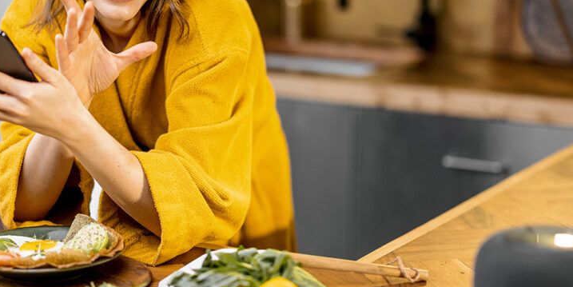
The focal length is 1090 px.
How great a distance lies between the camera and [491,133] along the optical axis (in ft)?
10.1

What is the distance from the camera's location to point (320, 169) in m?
3.29

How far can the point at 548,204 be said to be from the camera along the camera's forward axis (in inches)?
79.7

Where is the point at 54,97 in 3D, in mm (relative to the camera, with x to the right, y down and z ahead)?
(-313, -61, 1466)

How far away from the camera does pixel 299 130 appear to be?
3.29 meters

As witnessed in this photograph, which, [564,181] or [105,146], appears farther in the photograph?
[564,181]

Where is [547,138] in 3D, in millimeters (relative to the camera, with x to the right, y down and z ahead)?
(708, -14, 3009)

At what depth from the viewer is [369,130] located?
3.20 metres

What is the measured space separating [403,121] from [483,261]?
1955 mm

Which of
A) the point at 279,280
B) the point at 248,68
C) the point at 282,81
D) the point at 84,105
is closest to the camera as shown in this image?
the point at 279,280

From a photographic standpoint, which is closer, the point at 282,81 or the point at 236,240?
the point at 236,240

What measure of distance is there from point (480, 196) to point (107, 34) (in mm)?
766

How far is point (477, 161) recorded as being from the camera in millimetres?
3092

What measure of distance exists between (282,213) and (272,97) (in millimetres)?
243

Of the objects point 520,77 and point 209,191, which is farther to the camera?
point 520,77

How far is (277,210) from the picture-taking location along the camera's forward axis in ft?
7.47

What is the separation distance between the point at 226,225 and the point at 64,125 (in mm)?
370

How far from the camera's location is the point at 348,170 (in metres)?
3.25

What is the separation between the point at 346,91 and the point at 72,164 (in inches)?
60.3

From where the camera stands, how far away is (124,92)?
192 cm

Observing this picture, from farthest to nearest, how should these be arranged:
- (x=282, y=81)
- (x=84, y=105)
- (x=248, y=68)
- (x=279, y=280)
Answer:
(x=282, y=81) > (x=248, y=68) > (x=84, y=105) > (x=279, y=280)

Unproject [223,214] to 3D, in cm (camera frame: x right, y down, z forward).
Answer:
(-10, 11, 175)

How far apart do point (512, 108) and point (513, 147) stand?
0.36 feet
